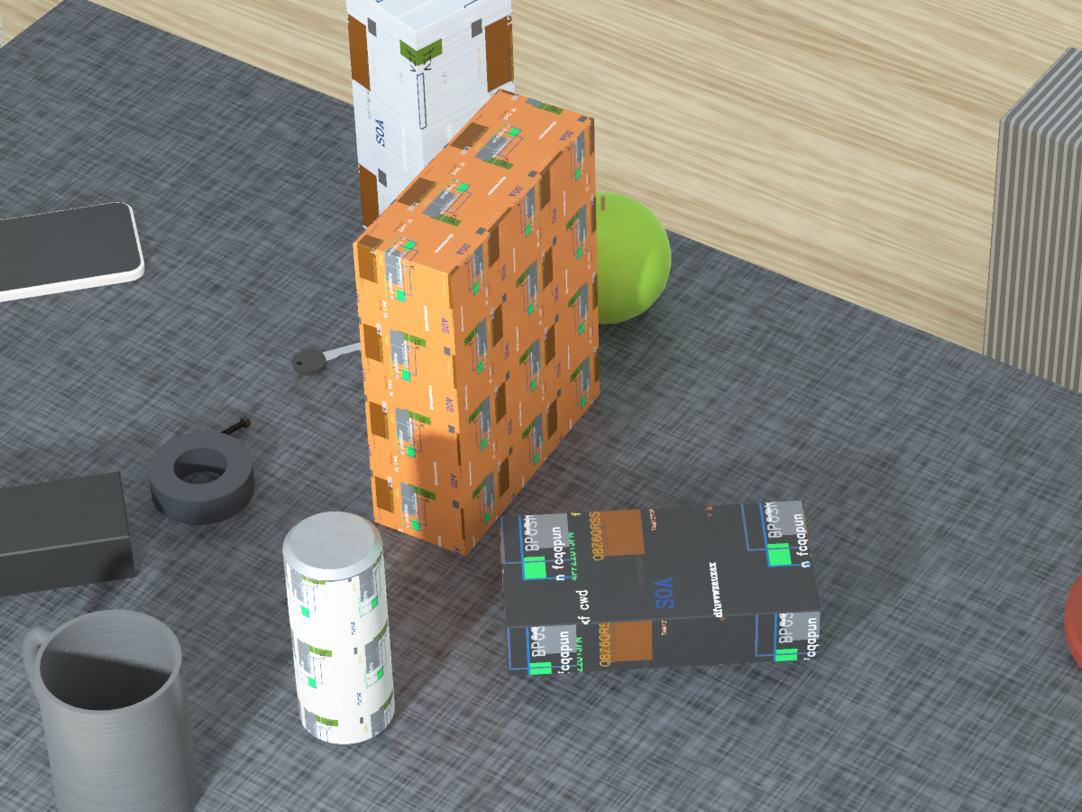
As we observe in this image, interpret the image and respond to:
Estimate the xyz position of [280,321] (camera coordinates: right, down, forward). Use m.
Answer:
(-0.163, -0.053, 2.242)

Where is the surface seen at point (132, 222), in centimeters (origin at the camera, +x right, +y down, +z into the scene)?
(-26.4, -11.9, 230.8)

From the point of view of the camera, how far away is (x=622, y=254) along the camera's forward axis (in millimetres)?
2180

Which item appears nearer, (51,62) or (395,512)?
(395,512)

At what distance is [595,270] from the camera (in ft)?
6.936

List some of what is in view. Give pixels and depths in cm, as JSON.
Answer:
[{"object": "can", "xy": [339, 627], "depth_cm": 190.2}, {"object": "box", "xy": [658, 588], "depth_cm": 199.7}]

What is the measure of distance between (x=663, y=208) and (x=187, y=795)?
1.858 m

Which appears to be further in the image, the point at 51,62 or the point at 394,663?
the point at 51,62

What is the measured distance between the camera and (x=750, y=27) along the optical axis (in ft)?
12.937

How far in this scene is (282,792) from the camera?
194.2 centimetres

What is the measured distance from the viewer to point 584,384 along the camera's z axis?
2155 millimetres

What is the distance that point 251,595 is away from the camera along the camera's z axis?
6.750ft

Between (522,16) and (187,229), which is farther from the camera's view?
(522,16)

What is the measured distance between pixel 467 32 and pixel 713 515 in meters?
0.351

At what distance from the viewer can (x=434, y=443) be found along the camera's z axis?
2030mm

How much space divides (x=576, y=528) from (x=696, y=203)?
1.703 m

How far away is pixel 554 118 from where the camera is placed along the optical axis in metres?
2.042

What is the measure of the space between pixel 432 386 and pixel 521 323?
0.074m
